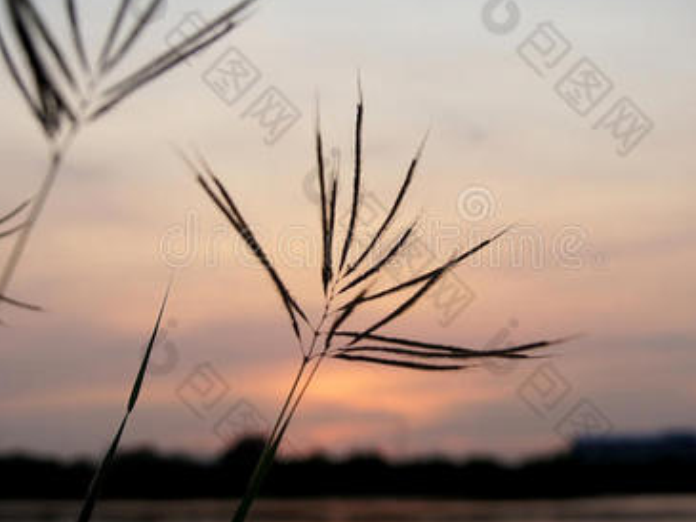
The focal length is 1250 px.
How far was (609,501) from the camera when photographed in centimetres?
7609

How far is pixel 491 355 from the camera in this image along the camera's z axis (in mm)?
2060

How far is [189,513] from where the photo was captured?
53.7m

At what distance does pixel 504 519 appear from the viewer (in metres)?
49.1

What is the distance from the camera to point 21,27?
56.6 inches

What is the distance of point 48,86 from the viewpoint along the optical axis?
146 cm

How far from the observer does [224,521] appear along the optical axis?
44194 millimetres

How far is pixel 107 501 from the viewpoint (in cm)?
6300

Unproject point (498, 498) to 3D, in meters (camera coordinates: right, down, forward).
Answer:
(9.23, 14.52, 76.90)

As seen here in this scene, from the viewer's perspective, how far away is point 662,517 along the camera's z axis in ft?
164
